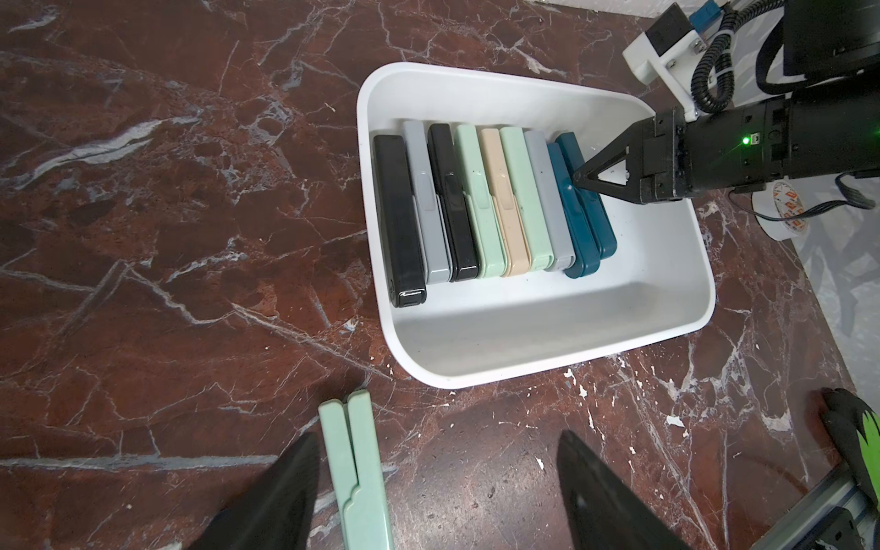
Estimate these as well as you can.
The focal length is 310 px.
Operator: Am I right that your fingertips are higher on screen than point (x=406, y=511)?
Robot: Yes
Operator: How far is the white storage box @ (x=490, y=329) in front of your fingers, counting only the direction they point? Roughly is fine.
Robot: Approx. 19 centimetres
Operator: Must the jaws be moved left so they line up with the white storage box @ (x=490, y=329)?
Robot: No
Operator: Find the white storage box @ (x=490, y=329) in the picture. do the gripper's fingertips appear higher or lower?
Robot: Lower
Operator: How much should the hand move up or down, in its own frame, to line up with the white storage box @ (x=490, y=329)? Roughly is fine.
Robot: 10 centimetres down
